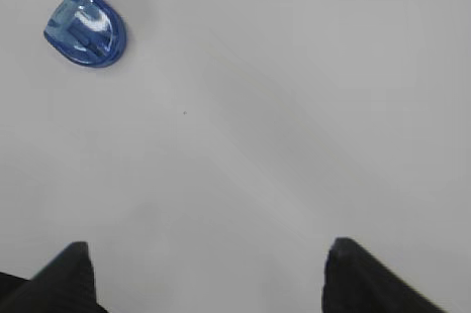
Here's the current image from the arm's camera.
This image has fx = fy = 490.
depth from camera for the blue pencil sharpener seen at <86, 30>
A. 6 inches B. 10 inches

B.

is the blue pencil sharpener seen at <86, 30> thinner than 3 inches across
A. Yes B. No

A.

